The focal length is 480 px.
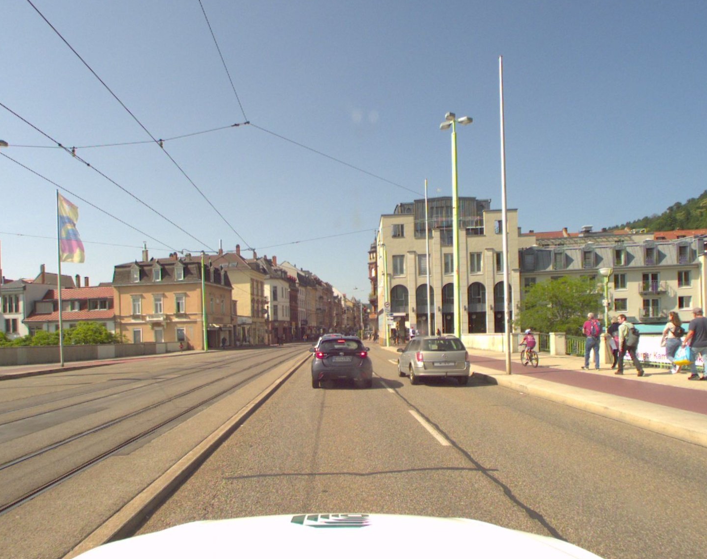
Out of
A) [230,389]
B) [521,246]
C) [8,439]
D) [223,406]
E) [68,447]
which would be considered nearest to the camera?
[68,447]

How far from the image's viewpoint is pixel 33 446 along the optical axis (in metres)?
6.14

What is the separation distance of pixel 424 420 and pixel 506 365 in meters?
10.8

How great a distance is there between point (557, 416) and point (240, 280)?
7046 cm

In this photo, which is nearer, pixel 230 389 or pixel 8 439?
pixel 8 439

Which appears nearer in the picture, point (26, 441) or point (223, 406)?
point (26, 441)

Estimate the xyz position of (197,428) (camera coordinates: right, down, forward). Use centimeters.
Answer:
(-248, 232, 719)

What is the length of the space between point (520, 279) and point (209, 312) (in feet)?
120

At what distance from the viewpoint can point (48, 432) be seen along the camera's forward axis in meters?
7.03

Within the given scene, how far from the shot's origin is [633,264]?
54267mm

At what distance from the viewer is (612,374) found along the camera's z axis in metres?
14.0

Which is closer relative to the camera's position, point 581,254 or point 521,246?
point 581,254

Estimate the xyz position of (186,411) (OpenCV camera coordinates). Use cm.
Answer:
(-335, 259, 910)

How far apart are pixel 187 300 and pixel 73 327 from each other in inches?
512

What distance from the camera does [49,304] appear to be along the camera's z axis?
5808 cm

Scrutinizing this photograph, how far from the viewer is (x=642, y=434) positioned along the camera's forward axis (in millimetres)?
7105

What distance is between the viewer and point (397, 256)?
54.8 m

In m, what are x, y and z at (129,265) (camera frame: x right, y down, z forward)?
(-27.96, -1.72, 58.17)

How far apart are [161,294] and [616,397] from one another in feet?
179

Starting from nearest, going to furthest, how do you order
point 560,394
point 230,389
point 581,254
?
1. point 560,394
2. point 230,389
3. point 581,254

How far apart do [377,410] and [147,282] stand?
53.2m

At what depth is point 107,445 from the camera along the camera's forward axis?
6070mm

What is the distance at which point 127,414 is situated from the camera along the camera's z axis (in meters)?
8.81
